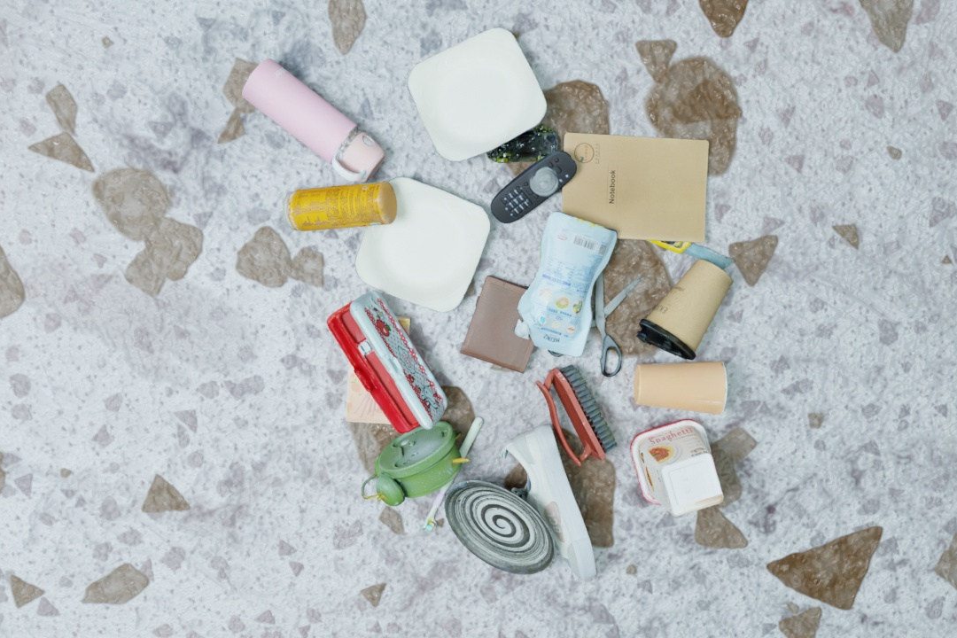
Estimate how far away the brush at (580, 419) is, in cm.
117.7
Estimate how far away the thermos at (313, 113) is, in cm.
109.4
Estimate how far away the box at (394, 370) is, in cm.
110.8
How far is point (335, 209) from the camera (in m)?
1.074
